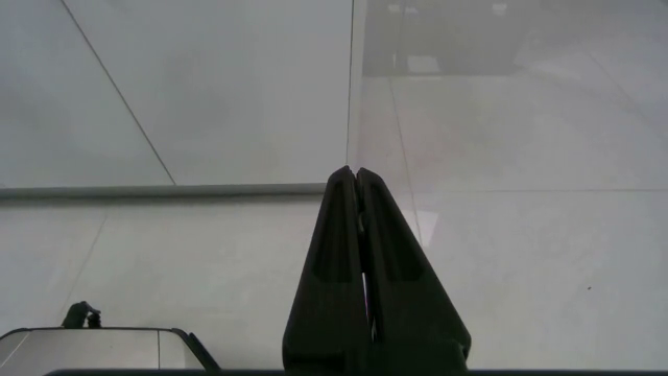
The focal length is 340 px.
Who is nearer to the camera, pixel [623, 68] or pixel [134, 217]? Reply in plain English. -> That's pixel [134, 217].
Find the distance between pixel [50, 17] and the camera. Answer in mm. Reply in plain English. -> It's 456 mm away.
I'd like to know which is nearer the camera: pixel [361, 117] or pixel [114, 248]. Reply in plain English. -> That would be pixel [114, 248].
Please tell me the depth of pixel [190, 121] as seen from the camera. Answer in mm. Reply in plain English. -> It's about 605 mm away.
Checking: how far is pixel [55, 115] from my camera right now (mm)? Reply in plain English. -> About 598 mm.
